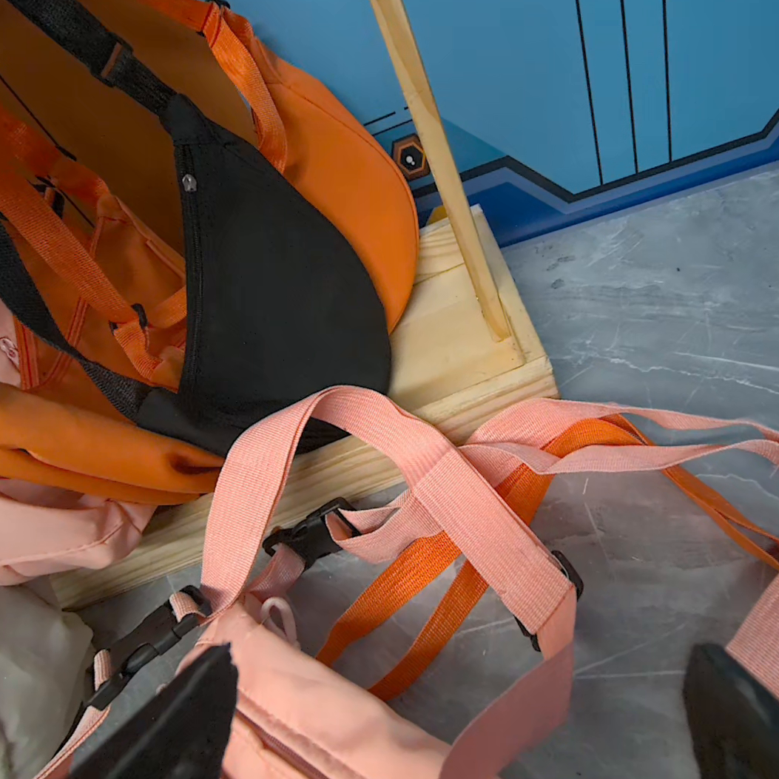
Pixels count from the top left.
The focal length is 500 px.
<question>Which way must you shift to be aligned with the black bag @ 274,294: left or right? Tell me briefly.</question>
<answer>The black bag @ 274,294? left.</answer>
<question>Am I, at my fingertips, closer than 10 centimeters to the pink bag @ 320,748? (yes/no)</question>
<answer>No</answer>
<question>Along the gripper's forward direction, how far do the fingertips have left to the black bag @ 274,294? Tell me briefly.</question>
<answer>33.9 centimeters.</answer>
